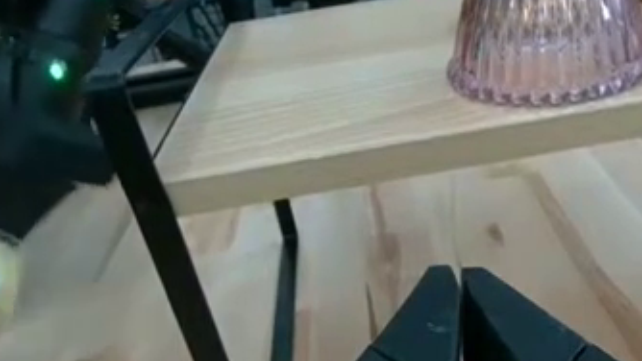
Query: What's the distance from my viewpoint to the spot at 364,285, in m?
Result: 0.37 meters
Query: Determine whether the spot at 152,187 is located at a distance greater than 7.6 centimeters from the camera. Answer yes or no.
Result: yes
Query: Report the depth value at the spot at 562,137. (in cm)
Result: 18 centimeters
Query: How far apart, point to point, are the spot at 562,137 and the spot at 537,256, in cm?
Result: 19 centimeters
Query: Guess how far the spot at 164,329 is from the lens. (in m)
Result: 0.37 meters
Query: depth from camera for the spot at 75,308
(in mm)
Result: 408 millimeters
